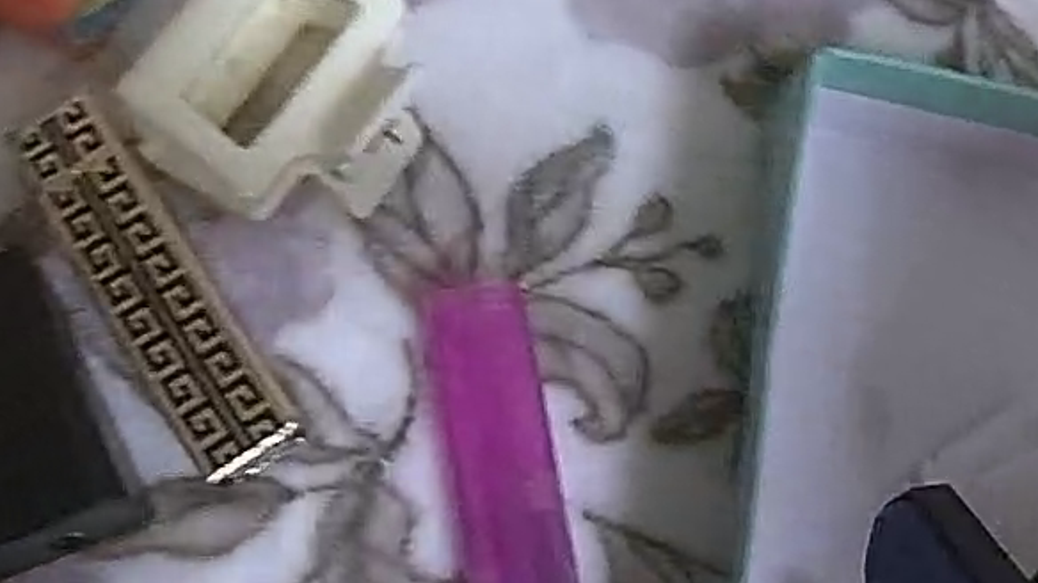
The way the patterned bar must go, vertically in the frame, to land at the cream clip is up.
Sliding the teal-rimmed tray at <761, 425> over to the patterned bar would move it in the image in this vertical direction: up.
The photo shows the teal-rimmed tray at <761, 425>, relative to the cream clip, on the right.
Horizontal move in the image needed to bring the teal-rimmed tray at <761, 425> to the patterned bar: left.
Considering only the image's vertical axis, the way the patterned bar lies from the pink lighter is up.
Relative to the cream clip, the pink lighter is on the right in the image.
